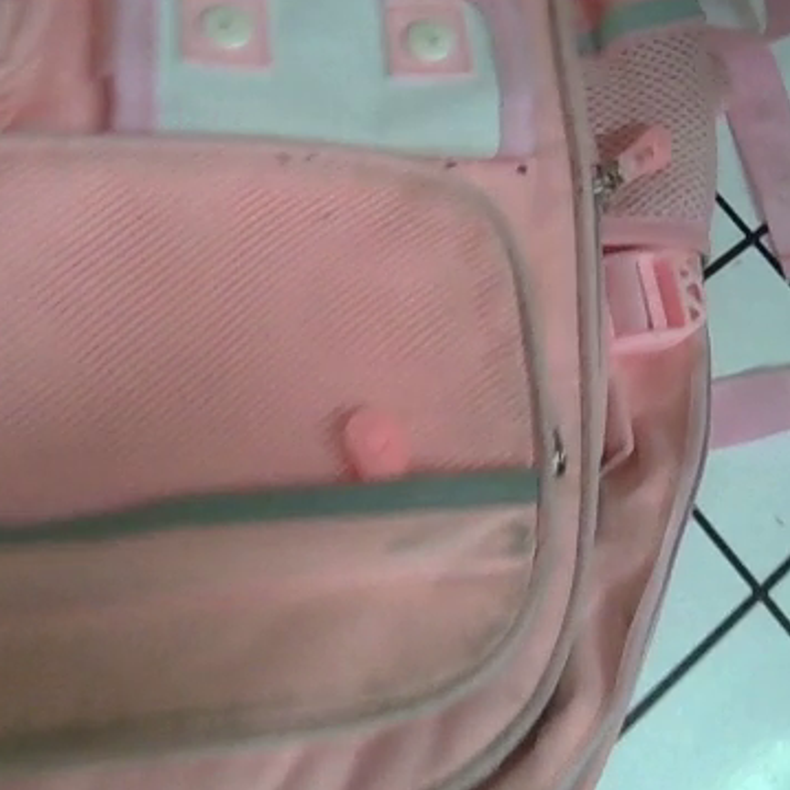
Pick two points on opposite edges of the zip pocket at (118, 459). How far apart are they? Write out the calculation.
True size ≈ 14.3 cm
Edge pixels: (118, 139), (118, 738)
Apparent size = 738 - 139 = 599 px
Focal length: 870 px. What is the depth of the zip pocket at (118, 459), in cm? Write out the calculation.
Depth = focal length * true size / apparent size = 870 * 14.3 / 599 = 20.8 cm
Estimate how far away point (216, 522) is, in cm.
19.9
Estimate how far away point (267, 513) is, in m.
0.201
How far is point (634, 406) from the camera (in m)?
0.271
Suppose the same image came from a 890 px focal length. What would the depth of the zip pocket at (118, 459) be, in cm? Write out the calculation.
Depth = focal length * true size / apparent size = 890 * 14.3 / 599 = 21.2 cm
